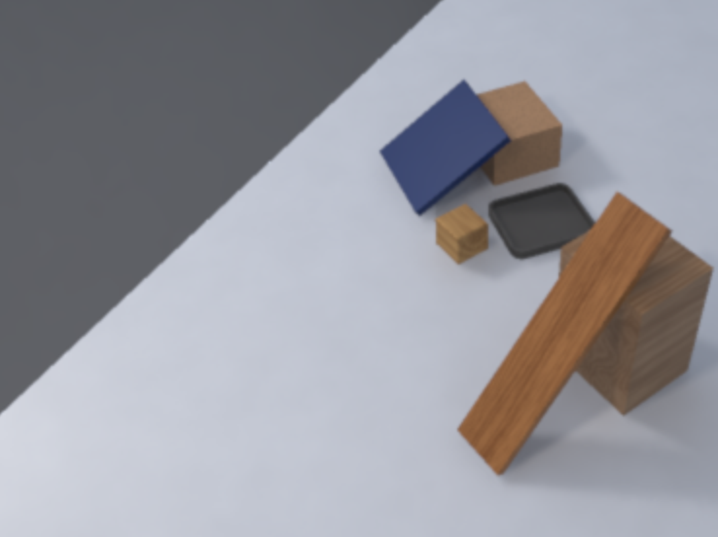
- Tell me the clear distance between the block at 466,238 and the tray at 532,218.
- 2.0 cm
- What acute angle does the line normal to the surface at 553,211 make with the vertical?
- 0°
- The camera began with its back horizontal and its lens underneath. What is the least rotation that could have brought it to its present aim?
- 44°
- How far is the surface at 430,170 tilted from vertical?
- 58°
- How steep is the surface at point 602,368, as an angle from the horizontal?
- 90°
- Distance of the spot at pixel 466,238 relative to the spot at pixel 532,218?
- 10.1 cm
